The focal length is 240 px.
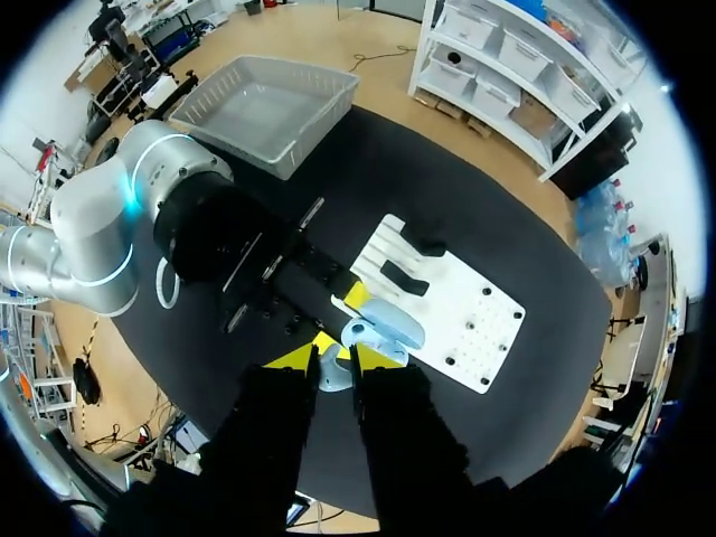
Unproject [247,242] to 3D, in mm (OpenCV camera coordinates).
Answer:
(-70, -14, 164)

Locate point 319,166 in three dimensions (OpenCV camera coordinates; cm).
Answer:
(-4.1, -16.0, 37.6)

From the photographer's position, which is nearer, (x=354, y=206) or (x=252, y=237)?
(x=252, y=237)

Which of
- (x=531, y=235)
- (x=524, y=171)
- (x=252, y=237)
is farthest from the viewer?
(x=524, y=171)

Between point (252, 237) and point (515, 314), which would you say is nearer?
point (252, 237)

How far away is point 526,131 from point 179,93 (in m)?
2.847

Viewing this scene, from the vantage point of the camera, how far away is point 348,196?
1.191 feet

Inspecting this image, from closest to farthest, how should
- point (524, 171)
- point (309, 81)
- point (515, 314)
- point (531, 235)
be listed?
1. point (515, 314)
2. point (531, 235)
3. point (309, 81)
4. point (524, 171)

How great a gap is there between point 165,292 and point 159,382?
178mm

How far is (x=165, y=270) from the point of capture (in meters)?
0.340

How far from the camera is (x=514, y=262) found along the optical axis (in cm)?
33.5

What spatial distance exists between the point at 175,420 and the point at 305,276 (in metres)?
0.970

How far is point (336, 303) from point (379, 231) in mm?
122

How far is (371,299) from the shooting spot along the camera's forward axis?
0.496 ft

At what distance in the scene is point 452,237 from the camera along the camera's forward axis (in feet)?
1.136

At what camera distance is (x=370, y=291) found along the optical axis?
0.325 m

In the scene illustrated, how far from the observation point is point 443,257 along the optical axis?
1.091 ft

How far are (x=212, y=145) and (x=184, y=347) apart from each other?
0.395 m

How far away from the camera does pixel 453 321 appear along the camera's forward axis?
31.3 cm

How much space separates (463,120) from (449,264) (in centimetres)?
155.7

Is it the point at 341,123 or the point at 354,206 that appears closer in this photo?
the point at 354,206

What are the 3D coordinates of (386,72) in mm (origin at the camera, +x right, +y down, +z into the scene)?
(343, -1507, 1418)

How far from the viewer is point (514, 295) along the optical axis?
12.73 inches
